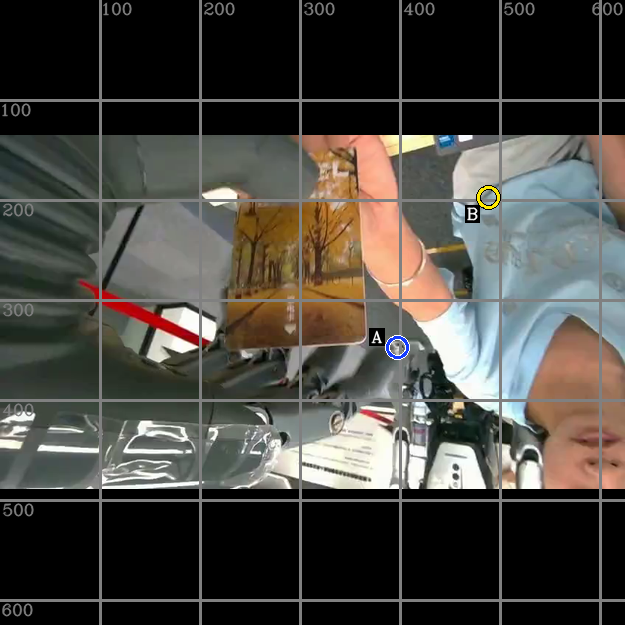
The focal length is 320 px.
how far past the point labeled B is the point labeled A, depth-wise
3074 mm.
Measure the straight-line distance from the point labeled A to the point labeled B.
3201 mm.
